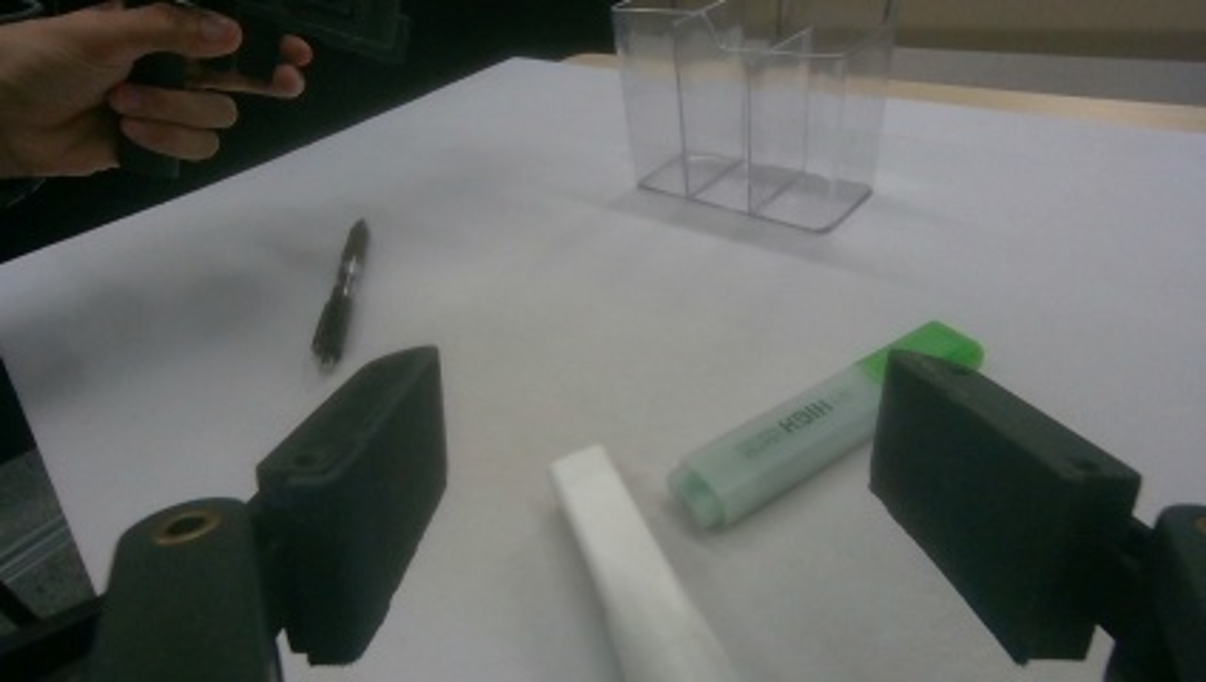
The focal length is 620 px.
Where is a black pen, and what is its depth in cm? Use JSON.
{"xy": [337, 311], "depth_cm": 30.8}
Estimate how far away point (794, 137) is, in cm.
28.7
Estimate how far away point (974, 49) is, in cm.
141.0
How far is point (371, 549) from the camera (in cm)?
7.1
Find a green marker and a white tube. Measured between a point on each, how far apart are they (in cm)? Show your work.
Green marker: at (755, 461), depth ~ 18.9 cm
White tube: at (664, 640), depth ~ 14.2 cm
Gap across the image ~ 4.6 cm
Depth gap = 18.9 - 14.2 = 4.7 cm
Distance = sqrt(gap across the image**2 + depth gap**2) = sqrt(4.6**2 + 4.7**2) = 6.6 cm
